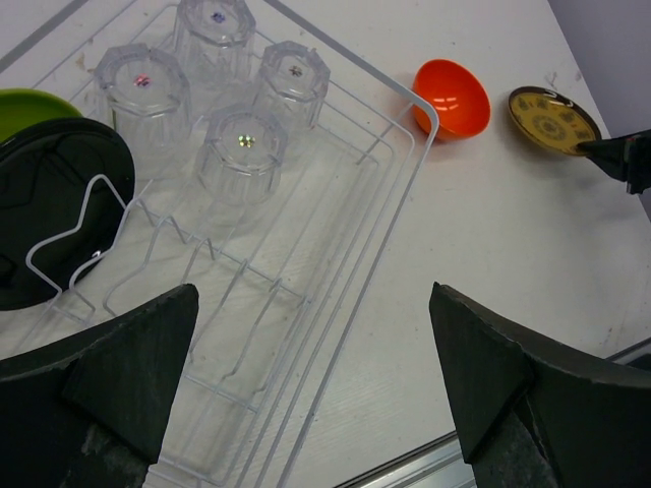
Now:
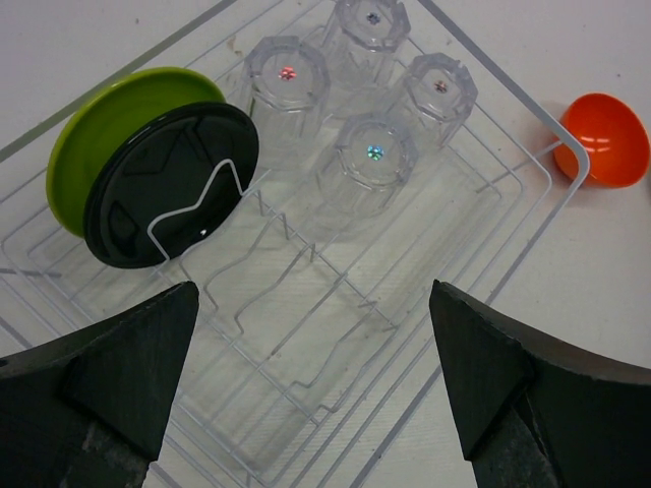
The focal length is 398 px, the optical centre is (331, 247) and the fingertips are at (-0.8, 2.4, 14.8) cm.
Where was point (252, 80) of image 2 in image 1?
[107, 92]
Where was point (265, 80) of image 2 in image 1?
[121, 90]
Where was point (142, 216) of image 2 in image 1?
[17, 250]
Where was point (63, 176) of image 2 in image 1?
out of view
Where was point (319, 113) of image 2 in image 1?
[186, 114]
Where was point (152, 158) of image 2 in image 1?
[16, 189]
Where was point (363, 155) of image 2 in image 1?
[235, 144]
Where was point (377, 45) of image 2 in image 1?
[227, 41]
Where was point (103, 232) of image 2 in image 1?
out of view
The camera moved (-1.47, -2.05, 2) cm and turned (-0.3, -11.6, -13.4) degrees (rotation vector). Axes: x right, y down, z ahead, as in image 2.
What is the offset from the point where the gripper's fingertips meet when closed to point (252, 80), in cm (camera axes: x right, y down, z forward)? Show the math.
In image 1: (107, 92)
Lens distortion: small, but the point shifts too little to triangulate reliably
Depth: about 29.1 cm
Right of the camera = (x - centre x) * depth / focal length = (252 - 331) * 29.1 / 398 = -5.8 cm
Down from the camera = (y - centre y) * depth / focal length = (80 - 247) * 29.1 / 398 = -12.2 cm
From the fingertips = (right, down, depth) - fingertips = (-5.8, -12.2, 29.1) - (-0.8, 2.4, 14.8) = (-5.0, -14.6, 14.3) cm
Is that point where the fingertips would close? no
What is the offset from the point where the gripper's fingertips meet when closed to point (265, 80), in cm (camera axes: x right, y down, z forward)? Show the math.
In image 1: (121, 90)
Lens distortion: small, but the point shifts too little to triangulate reliably
Depth: about 29.4 cm
Right of the camera = (x - centre x) * depth / focal length = (265 - 331) * 29.4 / 398 = -4.9 cm
Down from the camera = (y - centre y) * depth / focal length = (80 - 247) * 29.4 / 398 = -12.3 cm
From the fingertips = (right, down, depth) - fingertips = (-4.9, -12.3, 29.4) - (-0.8, 2.4, 14.8) = (-4.1, -14.7, 14.6) cm
Is that point where the fingertips would close? no
